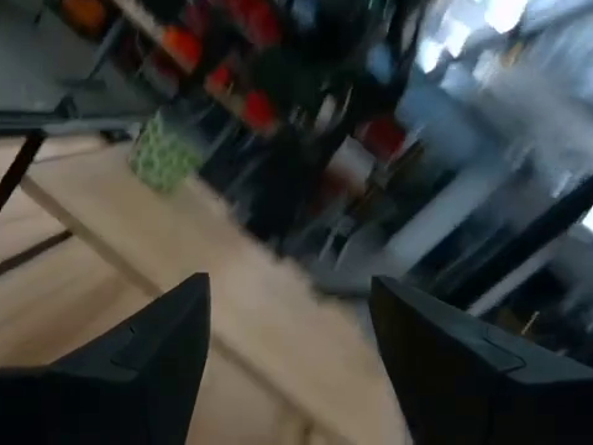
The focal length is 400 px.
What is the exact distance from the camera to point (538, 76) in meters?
3.33

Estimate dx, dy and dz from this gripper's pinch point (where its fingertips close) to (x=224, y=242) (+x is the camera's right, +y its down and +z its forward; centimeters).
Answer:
(-7.6, 0.1, 30.3)

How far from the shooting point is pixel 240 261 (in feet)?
1.33

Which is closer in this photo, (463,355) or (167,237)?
(463,355)

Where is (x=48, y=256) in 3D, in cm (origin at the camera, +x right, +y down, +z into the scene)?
(-27.4, 3.8, 41.8)

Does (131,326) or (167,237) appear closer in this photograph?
(131,326)

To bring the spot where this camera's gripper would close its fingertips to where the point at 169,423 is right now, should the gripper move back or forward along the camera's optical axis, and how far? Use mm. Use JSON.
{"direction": "back", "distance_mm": 39}

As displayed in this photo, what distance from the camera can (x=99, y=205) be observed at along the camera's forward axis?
0.973 feet

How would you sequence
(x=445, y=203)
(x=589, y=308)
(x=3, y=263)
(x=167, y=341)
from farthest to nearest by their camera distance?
1. (x=445, y=203)
2. (x=589, y=308)
3. (x=3, y=263)
4. (x=167, y=341)

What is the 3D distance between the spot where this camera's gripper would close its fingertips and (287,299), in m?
0.32

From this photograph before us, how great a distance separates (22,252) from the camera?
39.5cm

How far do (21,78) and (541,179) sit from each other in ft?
13.44

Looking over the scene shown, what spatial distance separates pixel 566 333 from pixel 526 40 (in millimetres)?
2142

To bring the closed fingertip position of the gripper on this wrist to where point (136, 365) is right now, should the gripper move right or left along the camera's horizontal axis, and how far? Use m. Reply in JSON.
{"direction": "left", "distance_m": 0.024}

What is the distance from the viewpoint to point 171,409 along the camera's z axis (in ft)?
0.23

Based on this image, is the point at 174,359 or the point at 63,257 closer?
the point at 174,359

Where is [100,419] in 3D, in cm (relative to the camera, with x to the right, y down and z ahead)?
(-2.3, 2.3, 4.5)

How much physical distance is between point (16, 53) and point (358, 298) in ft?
10.41

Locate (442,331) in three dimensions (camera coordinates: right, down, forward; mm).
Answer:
(26, 20, 75)

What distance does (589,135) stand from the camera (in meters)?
3.39

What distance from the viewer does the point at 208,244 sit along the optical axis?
1.257 feet

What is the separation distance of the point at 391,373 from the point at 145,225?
0.27 metres

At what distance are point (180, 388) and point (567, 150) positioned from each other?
410.3cm

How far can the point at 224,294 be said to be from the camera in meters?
0.33

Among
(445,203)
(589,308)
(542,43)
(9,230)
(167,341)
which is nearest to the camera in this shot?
(167,341)

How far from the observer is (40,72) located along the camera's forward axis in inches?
108.59

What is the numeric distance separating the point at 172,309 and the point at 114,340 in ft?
0.05
